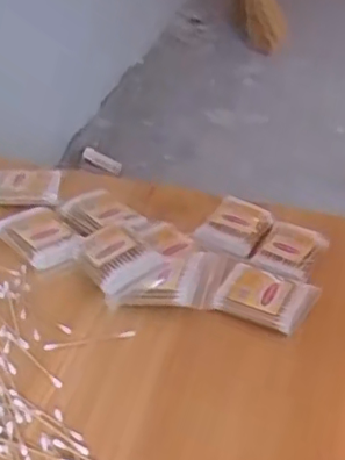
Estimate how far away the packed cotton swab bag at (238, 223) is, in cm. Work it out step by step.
Opposite edges: (249, 202), (214, 250)
Physical size ≈ 5.7 cm
Size in the image = √((249 − 214)² + (250 − 202)²) = 59 px
Focal length ≈ 680 px
Distance = focal length × physical size / size in the image = 680 × 5.7 / 59 = 65.7 cm
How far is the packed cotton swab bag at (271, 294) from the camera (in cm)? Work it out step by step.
Opposite edges: (222, 282), (307, 312)
Physical size ≈ 7.8 cm
Size in the image = √((307 − 222)² + (312 − 282)²) = 90 px
Distance = focal length × physical size / size in the image = 680 × 7.8 / 90 = 58.9 cm
